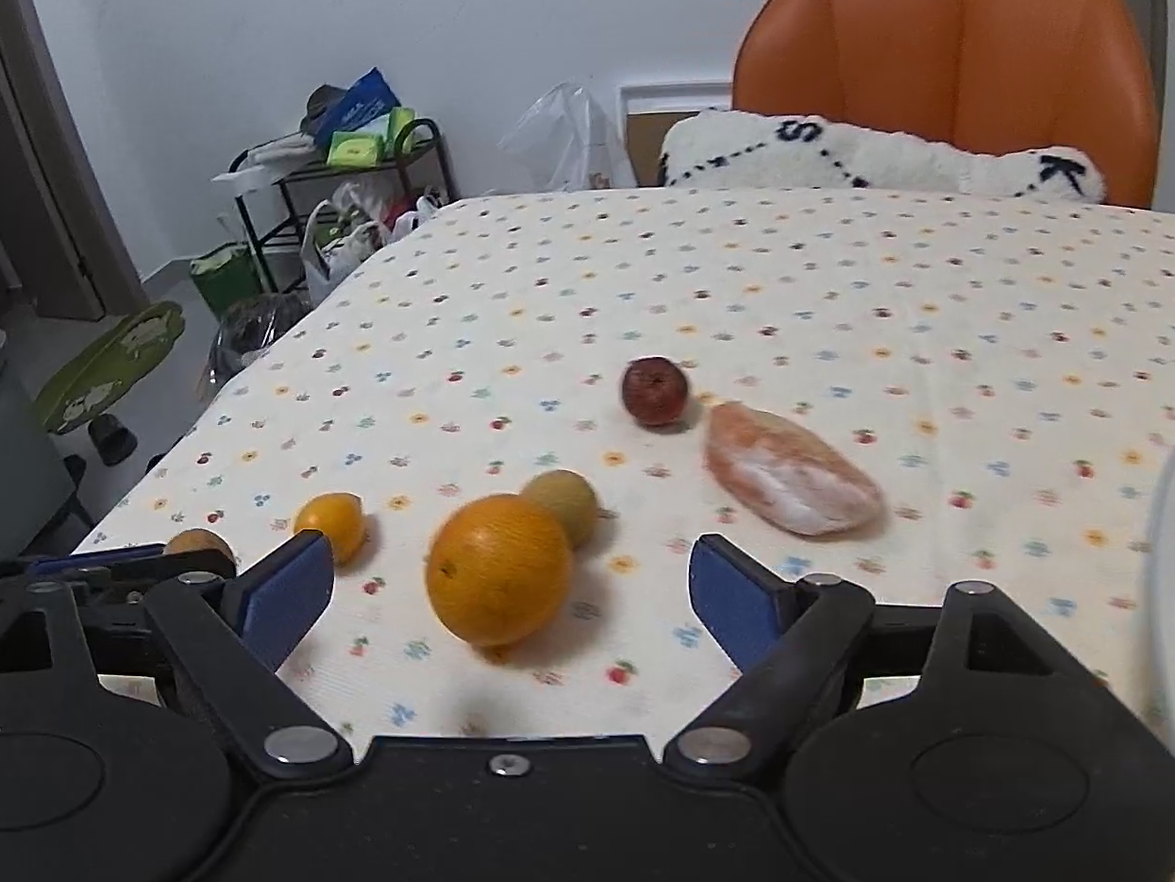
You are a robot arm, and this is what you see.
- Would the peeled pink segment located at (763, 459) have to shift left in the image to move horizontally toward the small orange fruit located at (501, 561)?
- yes
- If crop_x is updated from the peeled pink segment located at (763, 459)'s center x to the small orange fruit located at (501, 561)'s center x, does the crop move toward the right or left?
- left
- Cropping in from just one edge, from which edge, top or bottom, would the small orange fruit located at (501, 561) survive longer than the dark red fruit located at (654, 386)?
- top
